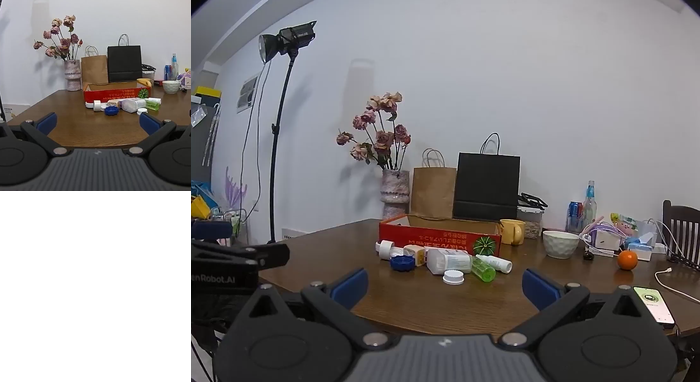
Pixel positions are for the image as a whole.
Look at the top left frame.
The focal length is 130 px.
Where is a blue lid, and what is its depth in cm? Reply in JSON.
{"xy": [112, 110], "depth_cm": 47.5}
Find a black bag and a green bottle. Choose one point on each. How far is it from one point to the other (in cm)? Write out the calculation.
Black bag: pixel (124, 63), depth: about 94.9 cm
Green bottle: pixel (152, 104), depth: about 48.5 cm
Gap across the image: about 22.7 cm
Depth gap = 94.9 - 48.5 = 46.4 cm
Straight-line distance = sqrt(gap across the image^2 + depth gap^2) = sqrt(22.7^2 + 46.4^2) = 51.7 cm
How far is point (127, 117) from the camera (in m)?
0.446
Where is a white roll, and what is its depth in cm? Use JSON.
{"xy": [97, 105], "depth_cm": 51.1}
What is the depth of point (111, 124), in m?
0.400
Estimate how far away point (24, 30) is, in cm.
106.2
